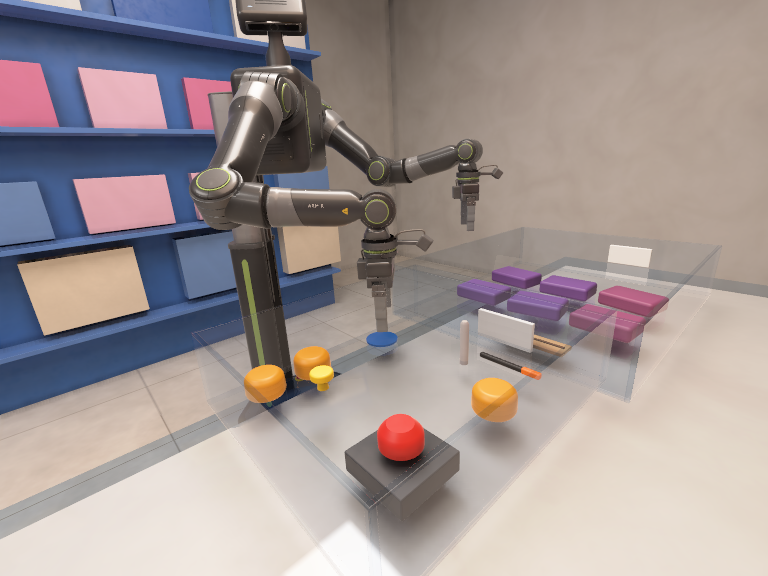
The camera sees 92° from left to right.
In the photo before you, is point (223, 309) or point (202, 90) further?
point (223, 309)

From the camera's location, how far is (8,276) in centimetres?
184.3

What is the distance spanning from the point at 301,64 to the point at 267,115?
2191 mm

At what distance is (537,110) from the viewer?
307.7 cm

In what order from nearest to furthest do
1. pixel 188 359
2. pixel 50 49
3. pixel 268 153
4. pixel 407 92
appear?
pixel 268 153 → pixel 50 49 → pixel 188 359 → pixel 407 92

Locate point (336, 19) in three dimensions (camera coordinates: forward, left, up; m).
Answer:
(3.575, 0.458, 2.588)

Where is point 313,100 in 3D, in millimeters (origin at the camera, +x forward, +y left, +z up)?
(1098, 209, 555)

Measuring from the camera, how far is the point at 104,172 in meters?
2.01

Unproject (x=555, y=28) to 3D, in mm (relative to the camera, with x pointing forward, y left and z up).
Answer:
(2831, -1309, 1981)

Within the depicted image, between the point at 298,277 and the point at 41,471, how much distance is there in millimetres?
1722

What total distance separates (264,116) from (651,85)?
2.85m

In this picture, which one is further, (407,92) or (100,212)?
(407,92)

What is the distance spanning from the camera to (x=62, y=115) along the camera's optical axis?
185.4 cm

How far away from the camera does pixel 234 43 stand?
218.6 centimetres

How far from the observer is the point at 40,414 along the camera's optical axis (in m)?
1.92

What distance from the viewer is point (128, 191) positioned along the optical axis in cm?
204.4

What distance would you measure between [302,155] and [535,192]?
9.093 ft

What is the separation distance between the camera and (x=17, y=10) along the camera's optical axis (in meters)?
1.62

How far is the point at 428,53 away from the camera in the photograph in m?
3.71

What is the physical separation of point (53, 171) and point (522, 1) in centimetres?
342.5

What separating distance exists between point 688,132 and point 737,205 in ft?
1.82

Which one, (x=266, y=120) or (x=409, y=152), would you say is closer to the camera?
(x=266, y=120)

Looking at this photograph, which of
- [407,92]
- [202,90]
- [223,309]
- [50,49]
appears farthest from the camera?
[407,92]
